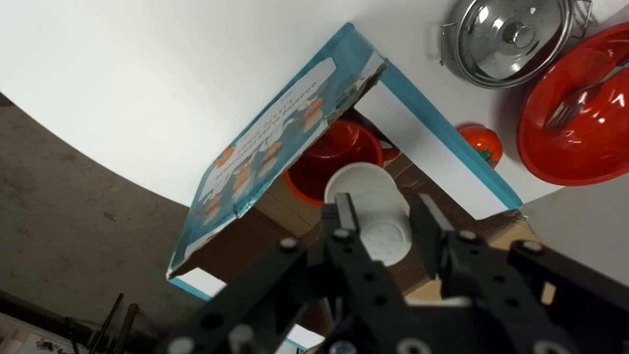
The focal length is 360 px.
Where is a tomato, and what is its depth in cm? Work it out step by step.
Location: (481, 136)
Edge pixels: (470, 125), (500, 157)
Size in the image = √((500 - 470)² + (157 - 125)²) = 44 px
Physical size ≈ 4.8 cm
Distance = focal length · physical size / size in the image = 360 · 4.8 / 44 = 39.3 cm
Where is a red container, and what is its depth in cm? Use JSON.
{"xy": [348, 145], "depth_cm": 40.1}
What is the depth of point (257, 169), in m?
0.28
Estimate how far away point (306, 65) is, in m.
0.36
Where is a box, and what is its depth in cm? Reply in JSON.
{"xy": [241, 186], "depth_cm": 29.0}
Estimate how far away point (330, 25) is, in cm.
33.9
